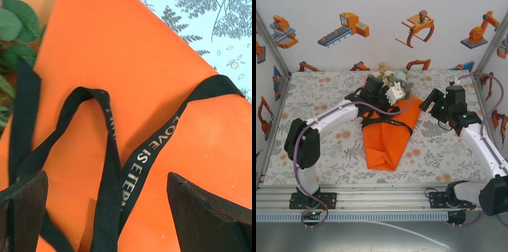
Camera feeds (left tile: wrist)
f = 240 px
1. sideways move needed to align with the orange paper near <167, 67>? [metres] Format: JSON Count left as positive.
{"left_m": -0.059}
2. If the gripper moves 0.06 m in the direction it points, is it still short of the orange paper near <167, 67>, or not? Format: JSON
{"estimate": true}
